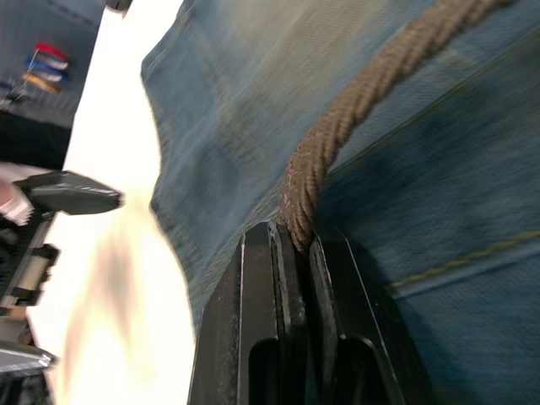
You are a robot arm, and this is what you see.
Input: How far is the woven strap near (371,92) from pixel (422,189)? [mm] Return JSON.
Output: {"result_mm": 27}
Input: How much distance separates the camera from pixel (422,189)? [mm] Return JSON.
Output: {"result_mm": 83}
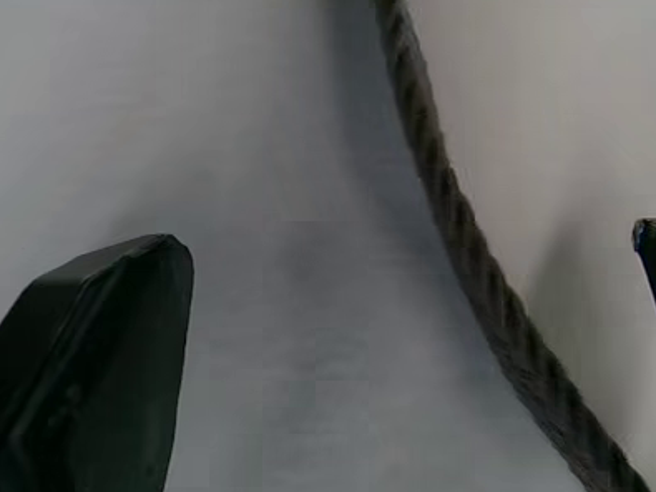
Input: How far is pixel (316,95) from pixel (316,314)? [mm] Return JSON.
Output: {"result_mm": 37}
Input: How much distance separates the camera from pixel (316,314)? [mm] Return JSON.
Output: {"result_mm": 110}
